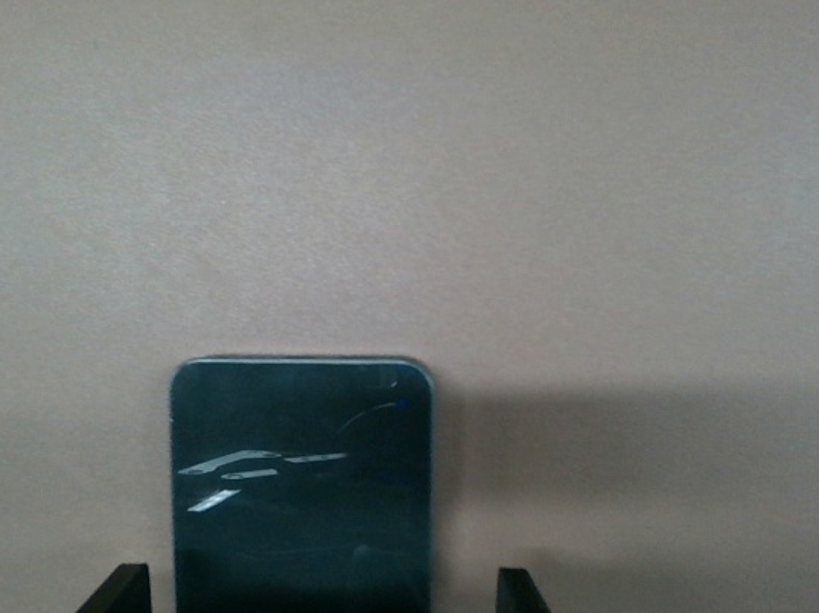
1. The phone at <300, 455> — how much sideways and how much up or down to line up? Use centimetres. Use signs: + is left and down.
(+0.7, -3.6)
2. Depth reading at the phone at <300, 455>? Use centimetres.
16.0
